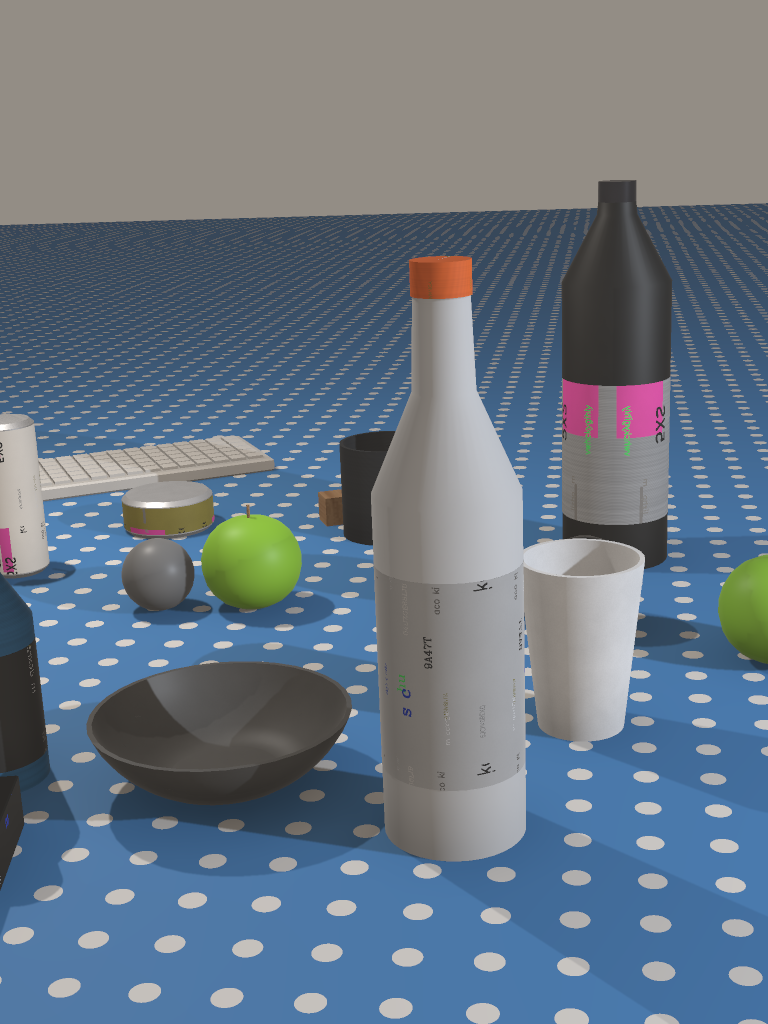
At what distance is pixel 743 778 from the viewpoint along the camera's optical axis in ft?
2.564

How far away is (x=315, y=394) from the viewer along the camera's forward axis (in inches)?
75.29

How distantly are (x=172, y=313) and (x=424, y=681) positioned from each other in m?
2.201

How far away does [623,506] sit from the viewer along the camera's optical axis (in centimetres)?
112.1

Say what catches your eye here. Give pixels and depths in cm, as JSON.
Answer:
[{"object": "cube", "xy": [330, 507], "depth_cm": 129.0}, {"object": "keyboard", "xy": [149, 466], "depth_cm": 147.6}]

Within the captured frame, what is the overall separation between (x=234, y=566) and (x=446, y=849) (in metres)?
0.391

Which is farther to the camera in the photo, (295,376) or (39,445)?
(295,376)

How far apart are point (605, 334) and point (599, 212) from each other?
0.098 meters

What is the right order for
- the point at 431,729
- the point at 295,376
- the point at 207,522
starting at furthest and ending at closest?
the point at 295,376 > the point at 207,522 > the point at 431,729

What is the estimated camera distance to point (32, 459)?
1165 millimetres

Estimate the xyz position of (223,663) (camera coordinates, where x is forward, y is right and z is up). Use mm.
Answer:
(868, -101, -95)

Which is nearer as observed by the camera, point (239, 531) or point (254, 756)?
point (254, 756)

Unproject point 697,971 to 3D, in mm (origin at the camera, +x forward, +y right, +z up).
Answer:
(610, 138, -203)

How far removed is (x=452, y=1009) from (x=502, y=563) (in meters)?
0.207

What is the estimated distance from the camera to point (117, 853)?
72.8 cm

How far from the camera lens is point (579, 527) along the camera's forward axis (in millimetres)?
1142

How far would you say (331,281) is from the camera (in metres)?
3.217

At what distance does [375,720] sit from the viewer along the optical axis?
875 millimetres
